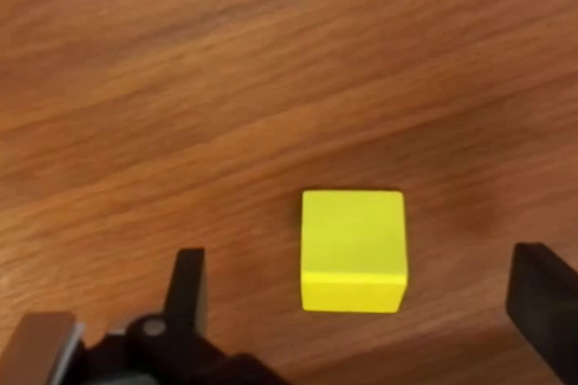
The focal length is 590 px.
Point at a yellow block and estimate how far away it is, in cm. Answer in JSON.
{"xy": [353, 220], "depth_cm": 17.9}
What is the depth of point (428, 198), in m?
0.18
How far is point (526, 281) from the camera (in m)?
0.15
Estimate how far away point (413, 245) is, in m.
0.19
